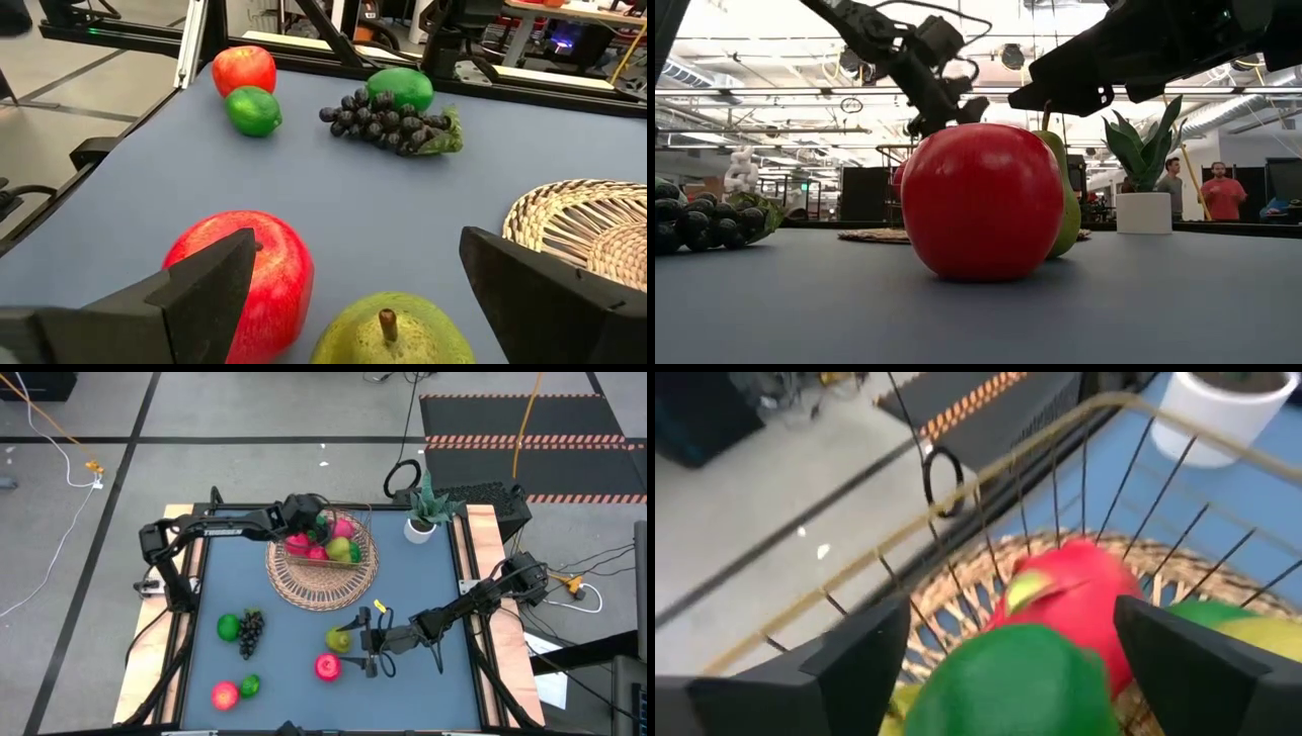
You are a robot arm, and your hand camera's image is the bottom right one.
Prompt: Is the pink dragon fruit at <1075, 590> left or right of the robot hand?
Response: right

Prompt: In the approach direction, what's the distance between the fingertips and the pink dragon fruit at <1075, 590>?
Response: 5cm

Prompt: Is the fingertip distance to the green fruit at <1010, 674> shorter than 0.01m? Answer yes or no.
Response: no

